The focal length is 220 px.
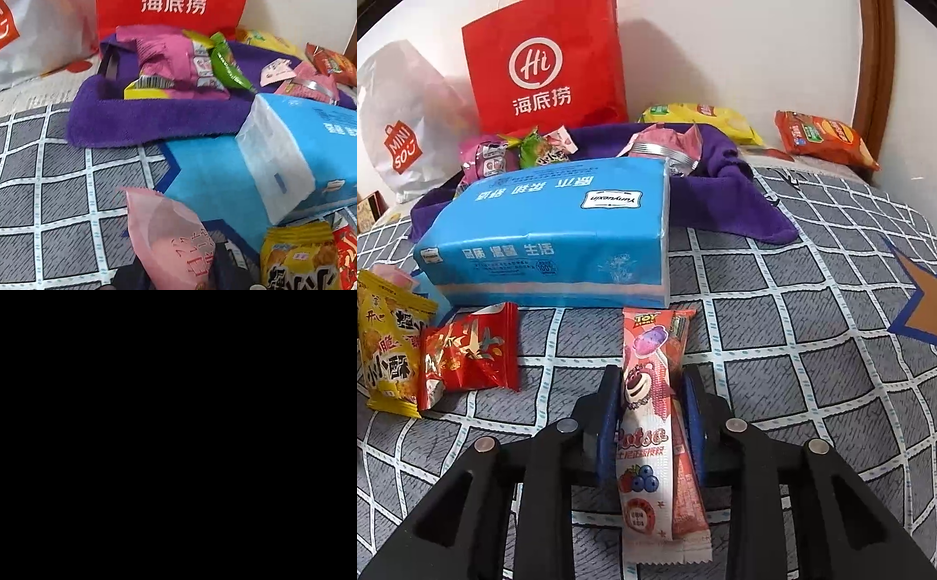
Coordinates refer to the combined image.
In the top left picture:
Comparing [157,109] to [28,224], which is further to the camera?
[157,109]

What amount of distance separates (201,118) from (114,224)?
0.102m

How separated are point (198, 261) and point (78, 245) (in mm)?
74

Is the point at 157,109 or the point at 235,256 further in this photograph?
the point at 157,109

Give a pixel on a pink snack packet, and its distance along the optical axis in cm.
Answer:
(173,252), 9.1 cm

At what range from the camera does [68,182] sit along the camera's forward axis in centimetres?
14.4

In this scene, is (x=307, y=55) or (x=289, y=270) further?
(x=307, y=55)

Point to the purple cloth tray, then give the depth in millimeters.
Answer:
(150, 120), 162 millimeters

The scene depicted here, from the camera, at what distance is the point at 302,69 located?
261 millimetres

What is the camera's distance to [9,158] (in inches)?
5.93

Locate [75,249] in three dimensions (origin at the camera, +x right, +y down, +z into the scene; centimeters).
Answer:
(-6.3, 5.9, 11.0)

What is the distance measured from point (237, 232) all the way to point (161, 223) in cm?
6.0

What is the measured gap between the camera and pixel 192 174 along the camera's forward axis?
0.161m

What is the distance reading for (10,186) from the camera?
13.2cm

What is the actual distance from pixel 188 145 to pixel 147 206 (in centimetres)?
8.7

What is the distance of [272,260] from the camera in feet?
0.318

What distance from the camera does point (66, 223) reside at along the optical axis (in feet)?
0.397

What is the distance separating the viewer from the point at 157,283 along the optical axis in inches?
3.25

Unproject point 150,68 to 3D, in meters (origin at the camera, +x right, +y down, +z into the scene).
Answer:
(-0.026, -0.074, 0.200)
